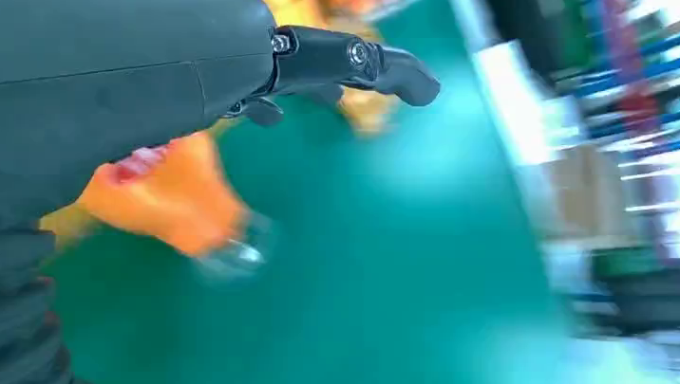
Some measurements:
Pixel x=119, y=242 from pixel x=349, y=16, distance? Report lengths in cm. Approximately 30.9 centimetres.
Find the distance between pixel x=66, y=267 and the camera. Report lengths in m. Estimated at 0.226 metres.
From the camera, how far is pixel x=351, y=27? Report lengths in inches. 17.0 inches, roughly.
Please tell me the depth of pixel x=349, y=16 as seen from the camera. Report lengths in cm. 42.1 centimetres or so.
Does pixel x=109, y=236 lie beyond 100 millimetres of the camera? Yes
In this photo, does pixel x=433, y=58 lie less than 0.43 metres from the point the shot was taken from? No
